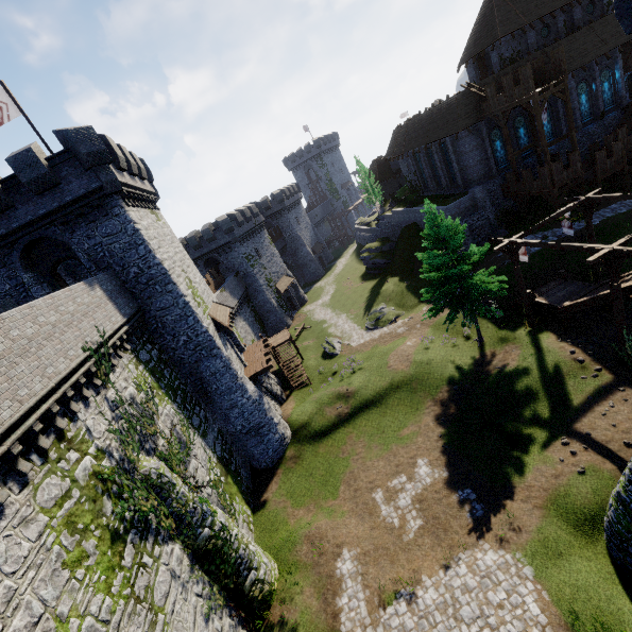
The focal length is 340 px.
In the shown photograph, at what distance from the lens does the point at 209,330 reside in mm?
22571

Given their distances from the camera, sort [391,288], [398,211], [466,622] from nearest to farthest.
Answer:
[466,622], [391,288], [398,211]

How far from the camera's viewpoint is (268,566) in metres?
16.0

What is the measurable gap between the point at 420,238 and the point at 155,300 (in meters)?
31.6

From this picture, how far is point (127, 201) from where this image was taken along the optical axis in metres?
20.8

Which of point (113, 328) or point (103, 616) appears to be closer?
point (103, 616)

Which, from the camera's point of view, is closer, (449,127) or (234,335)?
(234,335)

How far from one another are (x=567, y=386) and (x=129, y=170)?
96.4 ft

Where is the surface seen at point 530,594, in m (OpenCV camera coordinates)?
(7.51, 9.72, 11.52)

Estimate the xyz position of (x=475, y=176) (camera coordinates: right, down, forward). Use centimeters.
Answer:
(1680, -1460, 3543)

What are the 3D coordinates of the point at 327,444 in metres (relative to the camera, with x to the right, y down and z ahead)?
(0.88, 9.16, 24.07)

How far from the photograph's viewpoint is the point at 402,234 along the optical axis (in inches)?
1827

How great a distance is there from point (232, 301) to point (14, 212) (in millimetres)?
23378

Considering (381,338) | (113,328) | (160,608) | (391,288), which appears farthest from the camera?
(391,288)

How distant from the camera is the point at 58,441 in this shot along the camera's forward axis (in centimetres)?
1068

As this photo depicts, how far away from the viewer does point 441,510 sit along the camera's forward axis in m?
16.0

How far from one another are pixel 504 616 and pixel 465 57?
167 feet

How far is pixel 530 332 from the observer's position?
894 inches

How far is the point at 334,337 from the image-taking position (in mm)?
39329

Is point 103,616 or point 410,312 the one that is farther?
point 410,312

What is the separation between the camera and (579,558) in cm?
1195

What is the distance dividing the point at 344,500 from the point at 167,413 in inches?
429

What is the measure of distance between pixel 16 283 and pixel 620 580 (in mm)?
29839
